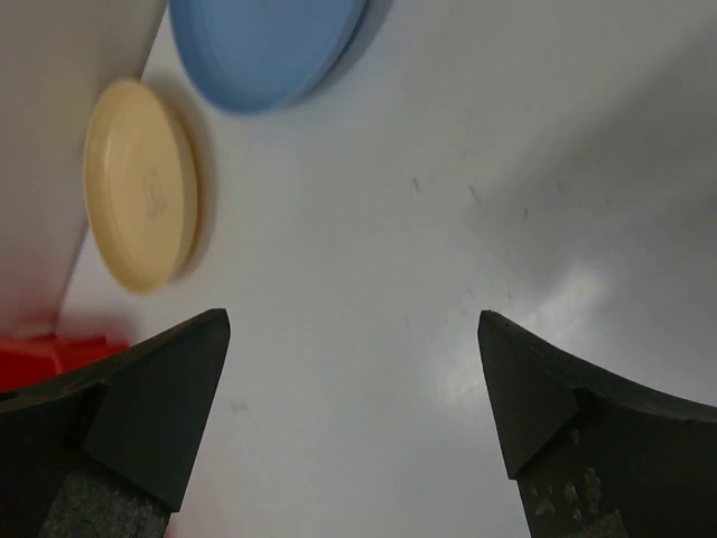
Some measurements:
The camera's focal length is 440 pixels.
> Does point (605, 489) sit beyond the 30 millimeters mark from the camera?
Yep.
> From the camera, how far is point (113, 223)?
Approximately 482 millimeters.
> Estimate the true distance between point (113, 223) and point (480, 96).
Approximately 426 millimeters.
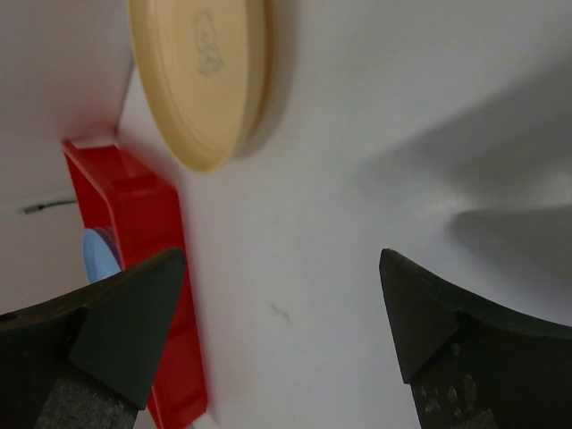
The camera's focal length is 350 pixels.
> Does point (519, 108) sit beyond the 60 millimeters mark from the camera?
Yep.
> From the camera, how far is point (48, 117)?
Approximately 513 millimeters.
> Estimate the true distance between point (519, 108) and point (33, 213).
Approximately 876 millimeters.
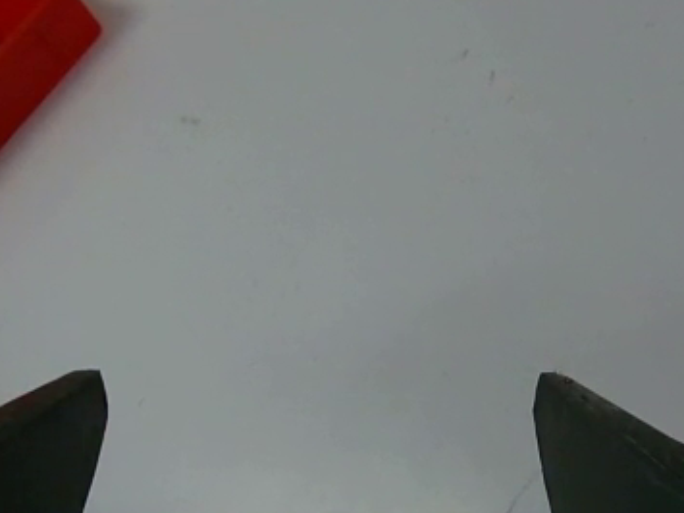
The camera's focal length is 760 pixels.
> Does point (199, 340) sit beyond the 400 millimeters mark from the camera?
Yep.
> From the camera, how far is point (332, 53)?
Approximately 689 millimeters.
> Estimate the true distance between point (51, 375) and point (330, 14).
Approximately 408 millimeters.
